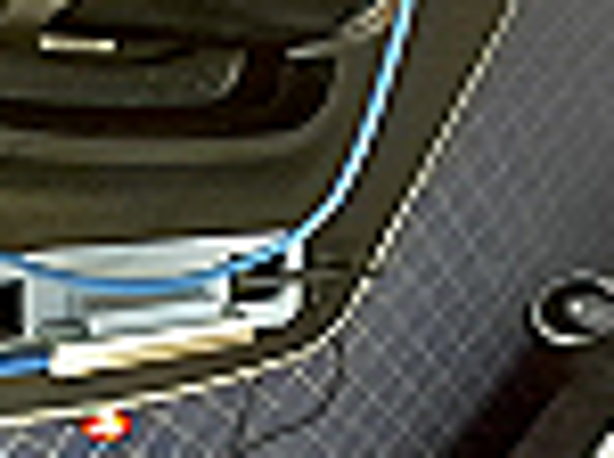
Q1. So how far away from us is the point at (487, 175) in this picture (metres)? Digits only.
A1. 1.121

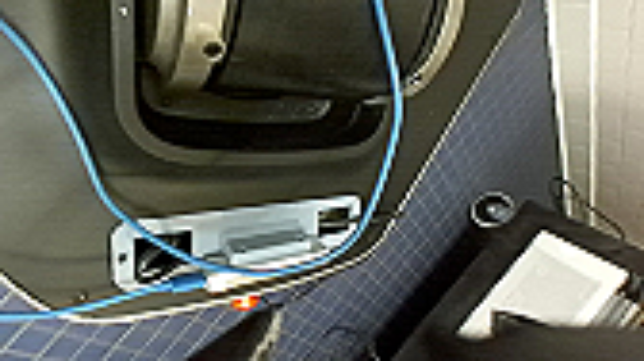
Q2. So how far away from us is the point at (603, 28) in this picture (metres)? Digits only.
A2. 0.939

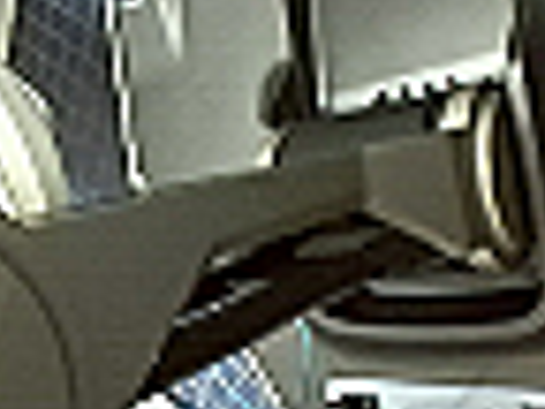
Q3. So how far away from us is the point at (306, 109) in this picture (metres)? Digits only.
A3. 0.565

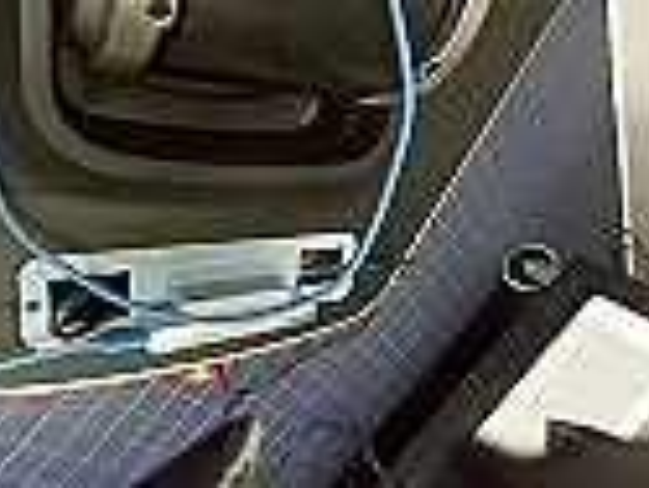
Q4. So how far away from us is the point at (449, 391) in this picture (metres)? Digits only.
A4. 1.315

